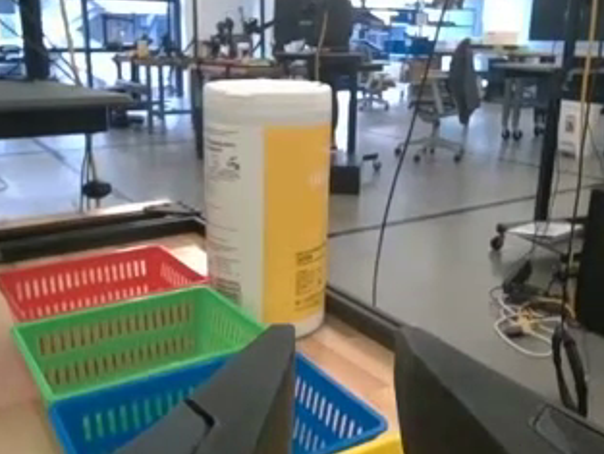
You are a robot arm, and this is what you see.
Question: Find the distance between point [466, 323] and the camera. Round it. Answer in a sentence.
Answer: It's about 2.4 m away.

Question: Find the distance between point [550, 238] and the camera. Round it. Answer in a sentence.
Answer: It's about 3.0 m away.

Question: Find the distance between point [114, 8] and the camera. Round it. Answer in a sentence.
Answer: It's about 4.8 m away.

